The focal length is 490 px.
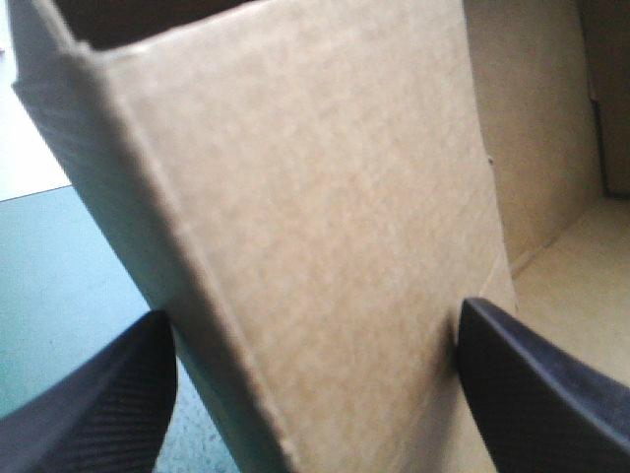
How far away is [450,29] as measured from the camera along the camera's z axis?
12.9cm

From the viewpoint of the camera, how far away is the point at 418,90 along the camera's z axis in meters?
0.116

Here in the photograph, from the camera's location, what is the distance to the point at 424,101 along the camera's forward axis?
0.386 feet

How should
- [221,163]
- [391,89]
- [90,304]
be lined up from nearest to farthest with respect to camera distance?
1. [221,163]
2. [391,89]
3. [90,304]

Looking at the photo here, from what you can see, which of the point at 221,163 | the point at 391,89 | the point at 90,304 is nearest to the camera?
the point at 221,163

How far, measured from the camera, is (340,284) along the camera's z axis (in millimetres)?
92

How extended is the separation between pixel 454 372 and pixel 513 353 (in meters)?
0.038

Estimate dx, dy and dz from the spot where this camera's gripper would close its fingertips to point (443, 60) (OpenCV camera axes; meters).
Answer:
(0.032, -0.070, 0.005)

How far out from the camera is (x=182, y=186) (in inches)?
2.69

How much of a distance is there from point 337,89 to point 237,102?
0.97 inches

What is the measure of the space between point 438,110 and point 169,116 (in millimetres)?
77

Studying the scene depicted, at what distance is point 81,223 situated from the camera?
519 millimetres

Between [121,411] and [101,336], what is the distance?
39.1cm

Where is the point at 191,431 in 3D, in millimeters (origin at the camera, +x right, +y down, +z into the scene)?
(-97, 178, 400)

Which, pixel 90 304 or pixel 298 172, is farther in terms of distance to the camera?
pixel 90 304

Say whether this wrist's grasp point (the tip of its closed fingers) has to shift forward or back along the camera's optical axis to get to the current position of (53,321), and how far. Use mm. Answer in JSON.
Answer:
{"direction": "forward", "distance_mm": 320}

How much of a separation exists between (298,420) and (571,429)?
42 millimetres

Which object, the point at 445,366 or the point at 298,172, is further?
the point at 445,366

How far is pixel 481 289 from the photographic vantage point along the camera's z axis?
0.465 feet

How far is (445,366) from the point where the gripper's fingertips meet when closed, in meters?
0.033

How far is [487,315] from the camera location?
105mm

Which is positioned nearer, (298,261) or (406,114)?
(298,261)

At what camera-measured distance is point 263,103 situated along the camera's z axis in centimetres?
7.9

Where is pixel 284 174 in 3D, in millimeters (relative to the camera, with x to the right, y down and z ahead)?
(-4, -6, 82)

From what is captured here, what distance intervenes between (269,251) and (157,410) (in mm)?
51

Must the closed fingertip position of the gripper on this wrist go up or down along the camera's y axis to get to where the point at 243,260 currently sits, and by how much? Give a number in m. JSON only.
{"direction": "up", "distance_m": 0.024}

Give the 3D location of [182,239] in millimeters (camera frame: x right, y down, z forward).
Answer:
(-18, 4, 70)
